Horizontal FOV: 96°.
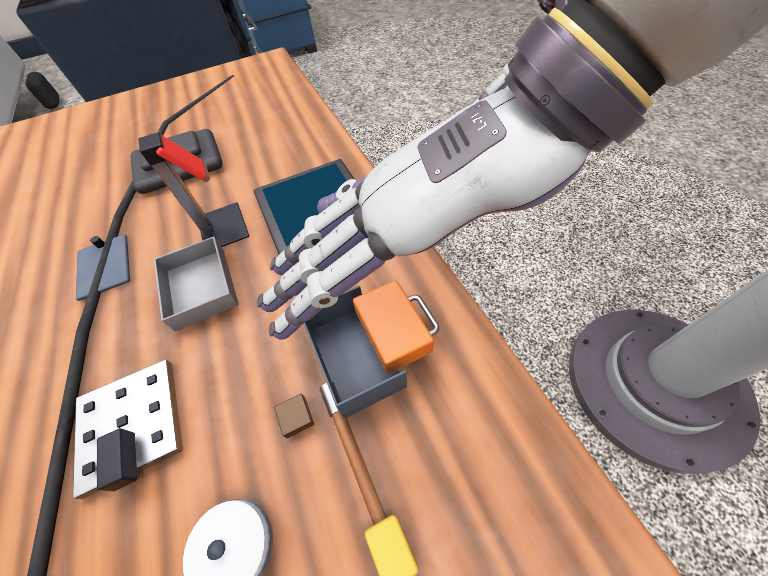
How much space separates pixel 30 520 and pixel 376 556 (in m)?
0.406

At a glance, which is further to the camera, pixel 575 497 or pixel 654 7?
pixel 575 497

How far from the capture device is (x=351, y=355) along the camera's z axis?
48.5cm

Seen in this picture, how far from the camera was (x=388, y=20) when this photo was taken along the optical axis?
300.8 centimetres

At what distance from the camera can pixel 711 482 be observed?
40.31 inches

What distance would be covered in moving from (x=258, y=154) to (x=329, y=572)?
0.746 meters

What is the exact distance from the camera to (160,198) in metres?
0.705

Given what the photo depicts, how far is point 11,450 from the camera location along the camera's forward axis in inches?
17.67

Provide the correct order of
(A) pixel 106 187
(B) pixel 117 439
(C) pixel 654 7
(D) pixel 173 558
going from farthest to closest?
(A) pixel 106 187 > (B) pixel 117 439 > (D) pixel 173 558 > (C) pixel 654 7

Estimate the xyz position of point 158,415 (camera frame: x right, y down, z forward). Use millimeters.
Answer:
(-289, 163, 445)

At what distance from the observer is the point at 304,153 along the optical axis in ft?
2.473

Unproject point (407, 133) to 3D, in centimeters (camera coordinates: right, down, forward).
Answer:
(14.1, -92.5, 208.3)

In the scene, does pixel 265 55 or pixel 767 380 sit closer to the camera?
pixel 265 55

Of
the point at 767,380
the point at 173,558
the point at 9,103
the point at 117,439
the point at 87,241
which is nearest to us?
the point at 173,558

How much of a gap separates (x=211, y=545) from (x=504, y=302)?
4.155ft

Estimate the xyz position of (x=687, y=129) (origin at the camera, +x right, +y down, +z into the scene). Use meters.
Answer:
(1.675, -0.875, 1.919)

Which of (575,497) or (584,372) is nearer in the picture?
(575,497)

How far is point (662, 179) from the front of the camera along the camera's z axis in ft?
5.648

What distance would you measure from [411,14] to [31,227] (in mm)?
3408

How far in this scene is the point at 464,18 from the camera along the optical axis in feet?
9.583

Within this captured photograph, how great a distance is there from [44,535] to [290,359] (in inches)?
12.48

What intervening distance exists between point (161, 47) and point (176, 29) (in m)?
0.091

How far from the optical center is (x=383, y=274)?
0.561 m
